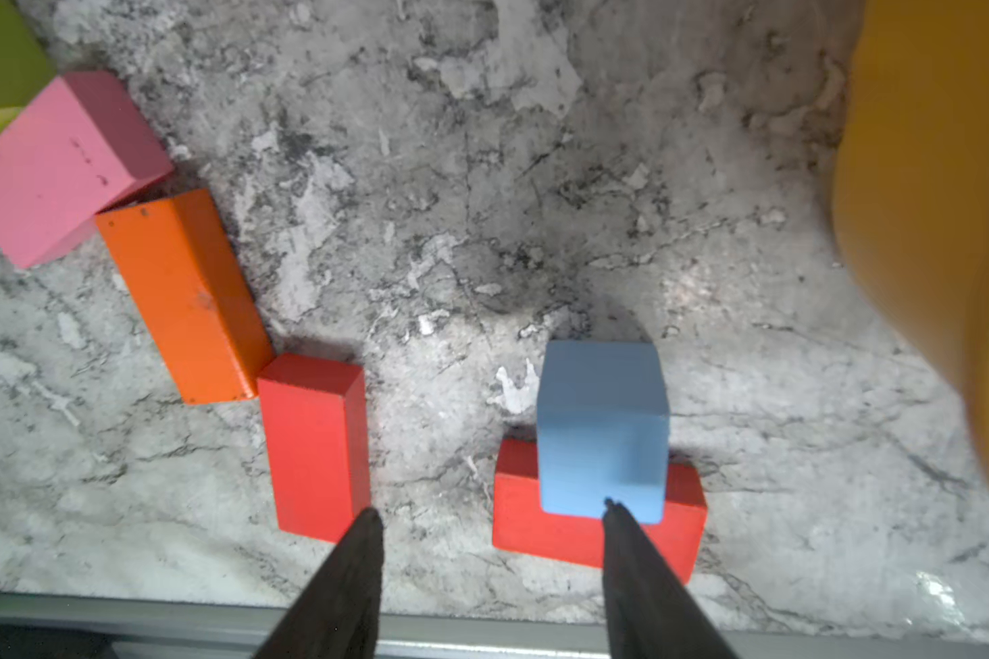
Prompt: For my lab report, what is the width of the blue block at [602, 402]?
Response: about 0.029 metres

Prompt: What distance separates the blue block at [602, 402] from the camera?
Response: about 0.104 metres

